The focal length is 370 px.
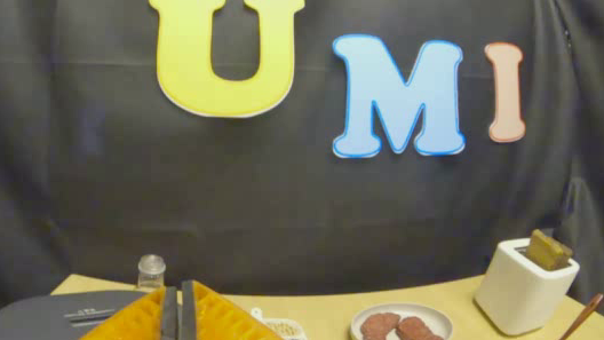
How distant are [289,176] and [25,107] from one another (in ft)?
1.986

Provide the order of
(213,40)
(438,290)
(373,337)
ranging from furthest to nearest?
(438,290) → (213,40) → (373,337)

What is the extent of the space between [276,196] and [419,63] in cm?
48.0

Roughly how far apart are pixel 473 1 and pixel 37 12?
3.745 ft

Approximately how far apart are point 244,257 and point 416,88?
57.6 centimetres

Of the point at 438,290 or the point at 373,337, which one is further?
the point at 438,290

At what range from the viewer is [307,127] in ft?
2.534

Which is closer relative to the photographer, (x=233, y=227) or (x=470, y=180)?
(x=233, y=227)

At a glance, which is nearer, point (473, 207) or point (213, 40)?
point (213, 40)

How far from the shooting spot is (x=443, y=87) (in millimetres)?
839

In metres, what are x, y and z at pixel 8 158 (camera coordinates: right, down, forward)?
(-0.634, 0.000, 0.616)

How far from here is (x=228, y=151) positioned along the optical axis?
0.737m

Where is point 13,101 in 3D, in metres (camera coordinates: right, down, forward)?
(-0.617, -0.149, 0.595)

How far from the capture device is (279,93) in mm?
749

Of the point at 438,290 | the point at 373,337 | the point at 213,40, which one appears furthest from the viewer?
the point at 438,290

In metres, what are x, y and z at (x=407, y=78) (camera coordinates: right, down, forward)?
(0.262, -0.227, 0.824)

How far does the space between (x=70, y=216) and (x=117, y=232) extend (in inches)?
4.49

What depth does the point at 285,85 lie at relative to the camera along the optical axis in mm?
750

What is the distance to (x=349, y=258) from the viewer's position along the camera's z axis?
847mm

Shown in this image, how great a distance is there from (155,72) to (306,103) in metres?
0.329

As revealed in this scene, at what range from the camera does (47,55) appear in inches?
24.31

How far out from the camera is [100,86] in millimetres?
655

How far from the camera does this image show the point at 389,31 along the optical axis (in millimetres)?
797
